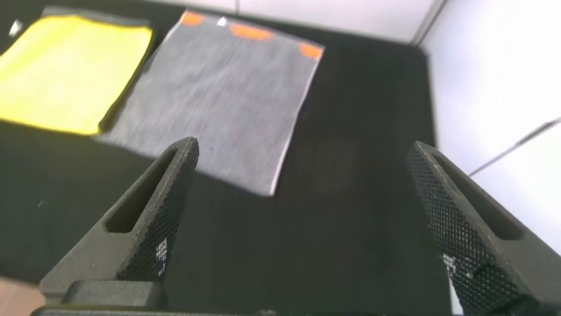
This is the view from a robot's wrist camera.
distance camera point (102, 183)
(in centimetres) approximately 43.9 centimetres
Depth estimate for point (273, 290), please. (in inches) approximately 15.1 inches
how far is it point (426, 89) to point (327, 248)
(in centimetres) approximately 38.5 centimetres
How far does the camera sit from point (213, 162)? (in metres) approximately 0.460 metres
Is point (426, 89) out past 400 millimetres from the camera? yep
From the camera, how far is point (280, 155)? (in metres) approximately 0.475 metres
